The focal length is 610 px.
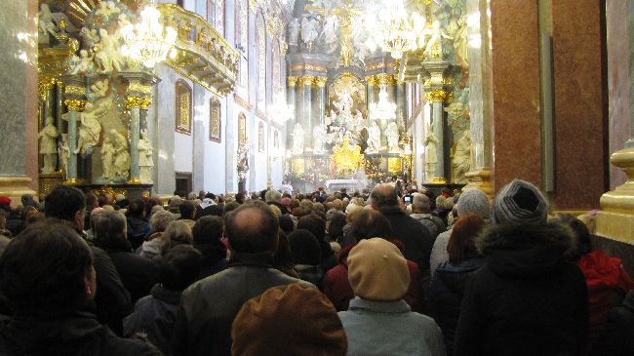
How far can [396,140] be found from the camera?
37188 millimetres

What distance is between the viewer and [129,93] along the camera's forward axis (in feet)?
50.1

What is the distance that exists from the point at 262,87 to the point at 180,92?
1341 centimetres

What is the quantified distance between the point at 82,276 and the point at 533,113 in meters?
6.02

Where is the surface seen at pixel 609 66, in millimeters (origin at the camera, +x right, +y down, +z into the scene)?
(2395, -912, 5027)

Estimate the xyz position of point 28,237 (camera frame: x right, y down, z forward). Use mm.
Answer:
(-891, 184, 1896)

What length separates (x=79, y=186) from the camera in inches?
606

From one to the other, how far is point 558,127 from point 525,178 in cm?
69

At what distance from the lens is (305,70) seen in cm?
4009

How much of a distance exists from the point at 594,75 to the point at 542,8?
101 centimetres

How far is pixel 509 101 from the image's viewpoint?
6996 mm

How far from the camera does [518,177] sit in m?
7.02

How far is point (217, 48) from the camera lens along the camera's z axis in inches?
723

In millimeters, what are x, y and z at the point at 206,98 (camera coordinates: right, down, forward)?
(-3735, -2666, 20688)

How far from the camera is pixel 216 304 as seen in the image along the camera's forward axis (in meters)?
2.79

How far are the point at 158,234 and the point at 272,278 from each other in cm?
287

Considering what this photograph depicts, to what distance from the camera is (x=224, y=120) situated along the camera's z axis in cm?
2333

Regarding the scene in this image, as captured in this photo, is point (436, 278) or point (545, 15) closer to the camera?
point (436, 278)

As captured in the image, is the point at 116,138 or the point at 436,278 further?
the point at 116,138

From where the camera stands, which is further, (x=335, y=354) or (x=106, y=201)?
(x=106, y=201)

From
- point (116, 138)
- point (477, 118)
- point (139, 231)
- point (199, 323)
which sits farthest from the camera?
point (116, 138)

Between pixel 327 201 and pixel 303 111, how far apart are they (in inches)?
1127

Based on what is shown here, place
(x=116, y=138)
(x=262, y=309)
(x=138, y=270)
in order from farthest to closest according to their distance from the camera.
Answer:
(x=116, y=138)
(x=138, y=270)
(x=262, y=309)
